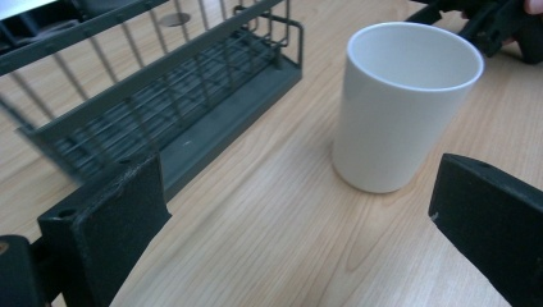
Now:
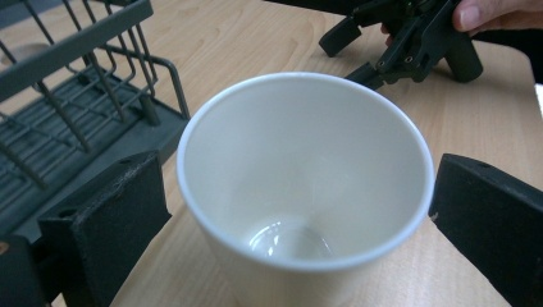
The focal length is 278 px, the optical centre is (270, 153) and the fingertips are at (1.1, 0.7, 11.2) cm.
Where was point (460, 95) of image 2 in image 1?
[526, 74]
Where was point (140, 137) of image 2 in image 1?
[269, 76]
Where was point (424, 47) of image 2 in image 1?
[496, 25]
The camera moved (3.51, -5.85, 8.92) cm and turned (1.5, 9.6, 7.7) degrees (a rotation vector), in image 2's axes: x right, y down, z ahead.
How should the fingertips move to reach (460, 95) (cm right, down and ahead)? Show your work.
In image 1: (526, 74)
Lens distortion: small
Without the rotation = (526, 74) rotated by (-1.5, -9.6, -7.7) degrees = (439, 64)
Shift in y = 64 - 95 = -31 px
Pixels from centre = 64 - 153 = -89 px
Depth = (focal length * move down - pixels from centre * move ahead) / shift = (278 * (-5.85) - (-89) * 8.92) / (-31) = (-1626.3 - (-793.88)) / (-31) = -832.42 / (-31) = 26.9 cm
Right of the camera: about 18.6 cm
Down from the camera: about -5.7 cm
Offset = (right, down, depth) - fingertips = (18.6, -5.7, 26.9) - (1.1, 0.7, 11.2) = (17.5, -6.4, 15.7) cm
Between the fingers? no
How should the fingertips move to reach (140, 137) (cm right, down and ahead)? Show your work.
In image 1: (269, 76)
Lens distortion: small
Without the rotation = (269, 76) rotated by (-1.5, -9.6, -7.7) degrees = (212, 86)
Shift in x = 212 - 140 = 72 px
Pixels from centre = 212 - 270 = -58 px
Depth = (focal length * move right - pixels from centre * move ahead) / shift = (278 * 3.51 - (-58) * 8.92) / 72 = (975.78 - (-517.36)) / 72 = 1493.14 / 72 = 20.7 cm
Right of the camera = (x - centre x) * depth / focal length = (140 - 270) * 20.7 / 278 = -9.7 cm
Down from the camera = (y - centre y) * depth / focal length = (137 - 153) * 20.7 / 278 = -1.2 cm
Offset = (right, down, depth) - fingertips = (-9.7, -1.2, 20.7) - (1.1, 0.7, 11.2) = (-10.8, -1.9, 9.5) cm
Between the fingers? no
